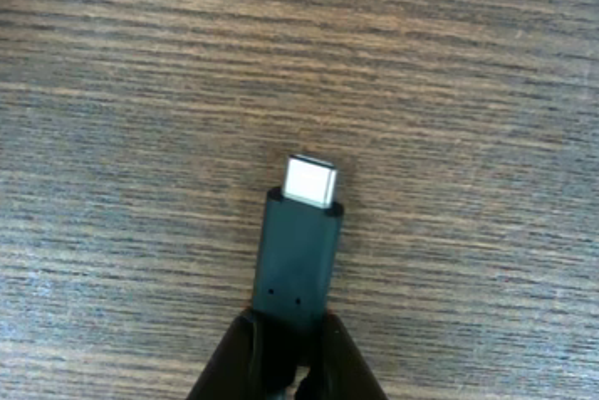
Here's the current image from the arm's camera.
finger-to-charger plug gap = 2 cm
